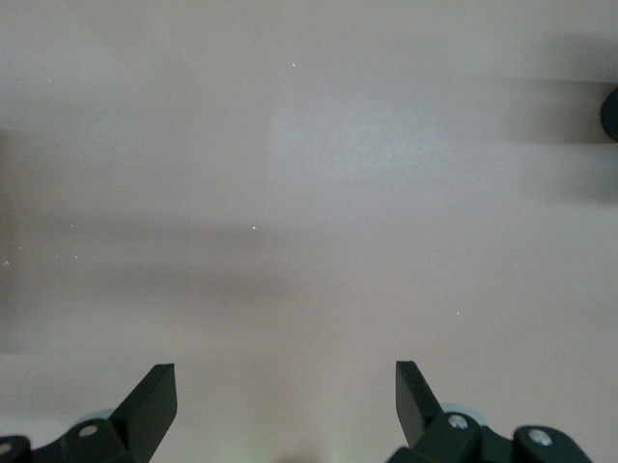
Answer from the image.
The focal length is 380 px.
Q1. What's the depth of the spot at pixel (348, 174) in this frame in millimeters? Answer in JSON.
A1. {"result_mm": 629}

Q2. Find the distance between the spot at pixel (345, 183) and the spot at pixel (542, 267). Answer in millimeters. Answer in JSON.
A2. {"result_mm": 379}

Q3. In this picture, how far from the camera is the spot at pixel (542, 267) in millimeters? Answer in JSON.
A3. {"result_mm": 653}

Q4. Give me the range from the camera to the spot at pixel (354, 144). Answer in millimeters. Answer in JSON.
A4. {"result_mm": 621}

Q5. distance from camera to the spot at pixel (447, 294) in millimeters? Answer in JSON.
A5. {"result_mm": 660}

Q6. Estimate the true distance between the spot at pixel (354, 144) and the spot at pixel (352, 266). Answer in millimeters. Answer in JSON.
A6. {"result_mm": 209}

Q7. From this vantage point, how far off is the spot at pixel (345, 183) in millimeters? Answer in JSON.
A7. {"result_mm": 631}

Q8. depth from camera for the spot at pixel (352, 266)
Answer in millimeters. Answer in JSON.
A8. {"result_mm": 652}

